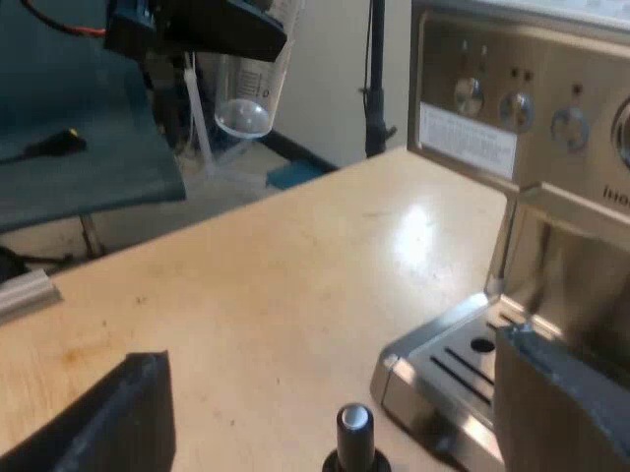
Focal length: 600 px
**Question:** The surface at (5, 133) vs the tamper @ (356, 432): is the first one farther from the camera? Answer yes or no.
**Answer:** yes

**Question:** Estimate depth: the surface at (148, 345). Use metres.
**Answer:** Approximately 0.566 m.

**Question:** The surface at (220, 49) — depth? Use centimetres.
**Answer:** Estimated at 33.6 cm.

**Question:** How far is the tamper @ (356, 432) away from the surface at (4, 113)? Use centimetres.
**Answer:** Approximately 131.8 cm.

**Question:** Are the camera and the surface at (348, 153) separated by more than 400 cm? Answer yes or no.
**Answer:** no

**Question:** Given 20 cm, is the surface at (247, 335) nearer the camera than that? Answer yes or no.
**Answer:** no

